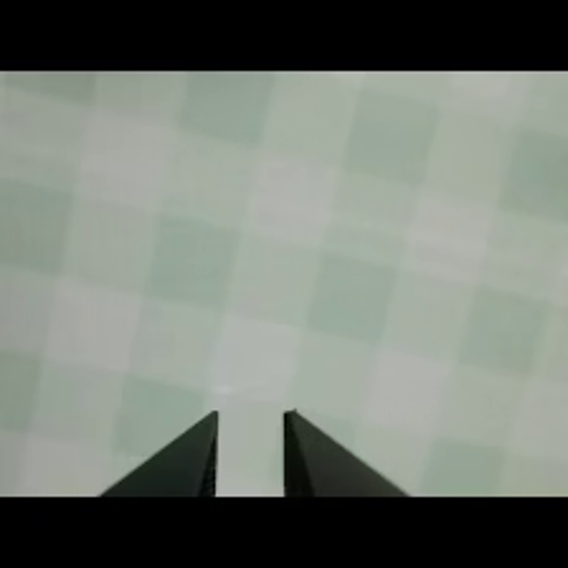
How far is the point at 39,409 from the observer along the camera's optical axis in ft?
0.91

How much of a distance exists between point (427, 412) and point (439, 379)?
1.8cm

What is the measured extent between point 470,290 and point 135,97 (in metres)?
0.19

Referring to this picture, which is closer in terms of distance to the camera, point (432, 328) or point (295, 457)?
point (295, 457)

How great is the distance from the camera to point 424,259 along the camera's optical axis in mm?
286

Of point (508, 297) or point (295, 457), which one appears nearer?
point (295, 457)

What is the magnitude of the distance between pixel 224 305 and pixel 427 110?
135mm

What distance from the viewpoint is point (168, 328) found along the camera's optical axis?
28.0 centimetres

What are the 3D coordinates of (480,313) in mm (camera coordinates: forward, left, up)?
(290, -117, 2)

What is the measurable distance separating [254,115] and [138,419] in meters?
0.16

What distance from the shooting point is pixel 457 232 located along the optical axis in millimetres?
286

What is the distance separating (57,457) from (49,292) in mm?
80

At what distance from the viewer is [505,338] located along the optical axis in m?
0.29

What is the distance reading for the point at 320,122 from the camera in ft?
0.91

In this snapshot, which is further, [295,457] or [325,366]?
[325,366]

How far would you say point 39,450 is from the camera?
0.918ft

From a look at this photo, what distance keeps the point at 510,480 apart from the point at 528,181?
0.15 meters

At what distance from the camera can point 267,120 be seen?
0.899 feet

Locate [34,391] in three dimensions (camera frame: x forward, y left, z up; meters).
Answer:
(0.277, 0.101, -0.036)

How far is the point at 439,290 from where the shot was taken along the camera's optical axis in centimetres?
28.8

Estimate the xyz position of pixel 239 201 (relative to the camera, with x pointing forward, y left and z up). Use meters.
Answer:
(0.277, 0.003, 0.055)
